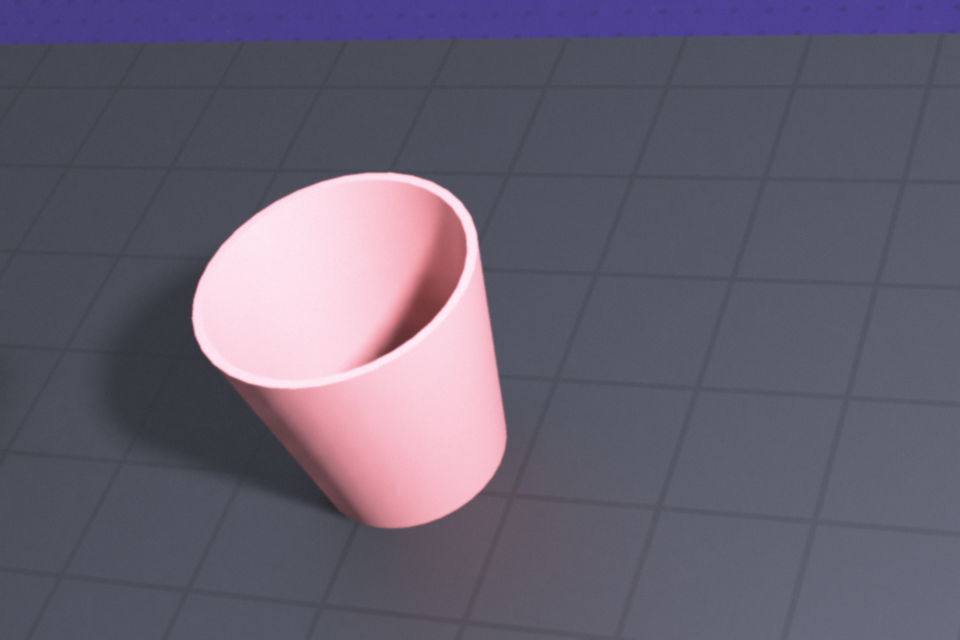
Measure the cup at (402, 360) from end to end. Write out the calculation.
Physical size ≈ 10.9 cm
Endpoints: (271, 206), (495, 468)
Size in pixels = √((495 − 271)² + (468 − 206)²) = 345 px
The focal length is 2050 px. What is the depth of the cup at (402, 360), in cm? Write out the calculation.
Depth = focal length × physical size ÷ size in pixels = 2050 × 10.9 ÷ 345 = 64.8 cm
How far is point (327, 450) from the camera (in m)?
0.62
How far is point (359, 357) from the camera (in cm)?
68.3
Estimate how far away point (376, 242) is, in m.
0.66
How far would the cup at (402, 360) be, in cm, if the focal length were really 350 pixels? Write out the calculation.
Depth = focal length × physical size ÷ size in pixels = 350 × 10.9 ÷ 345 = 11.1 cm
